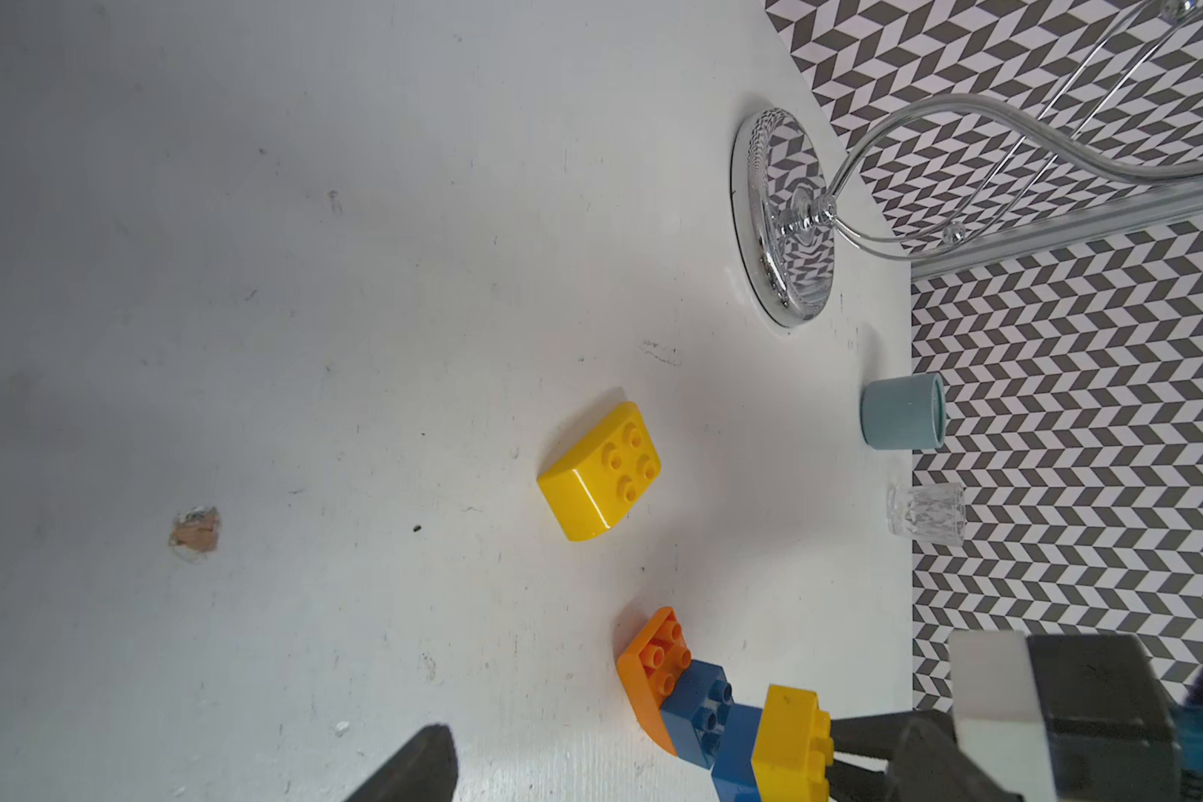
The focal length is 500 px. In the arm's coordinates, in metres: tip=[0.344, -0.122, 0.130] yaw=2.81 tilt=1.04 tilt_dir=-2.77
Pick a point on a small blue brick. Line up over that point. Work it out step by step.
Small blue brick: pixel (694, 711)
Where the gripper would land: (376, 640)
Error right in the picture: about 0.133 m
Error up in the picture: about -0.048 m
Picture right, in the arm's axes = (cos(yaw), sin(yaw)) = (cos(2.81), sin(2.81)) = (-0.946, 0.326)
Picture up, in the arm's axes = (-sin(yaw), cos(yaw)) = (-0.326, -0.946)
Move = error right * picture right + error up * picture up = 0.133 * (-0.946, 0.326) + (-0.048) * (-0.326, -0.946) = (-0.110, 0.089) m
New position = tip + move = (0.344, -0.122) + (-0.110, 0.089) = (0.234, -0.033) m
Length of the move = sqrt((-0.110)^2 + 0.089^2) = 0.141 m
Lined up to begin with (within 0.02 m)? 0.141 >= 0.02, so no
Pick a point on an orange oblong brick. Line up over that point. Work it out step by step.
Orange oblong brick: pixel (655, 658)
Where the gripper would land: (376, 640)
Error right in the picture: about 0.125 m
Error up in the picture: about -0.028 m
Picture right, in the arm's axes = (cos(yaw), sin(yaw)) = (cos(2.81), sin(2.81)) = (-0.946, 0.326)
Picture up, in the arm's axes = (-sin(yaw), cos(yaw)) = (-0.326, -0.946)
Move = error right * picture right + error up * picture up = 0.125 * (-0.946, 0.326) + (-0.028) * (-0.326, -0.946) = (-0.109, 0.067) m
New position = tip + move = (0.344, -0.122) + (-0.109, 0.067) = (0.235, -0.055) m
Length of the move = sqrt((-0.109)^2 + 0.067^2) = 0.128 m
Lined up to begin with (within 0.02 m)? 0.128 >= 0.02, so no
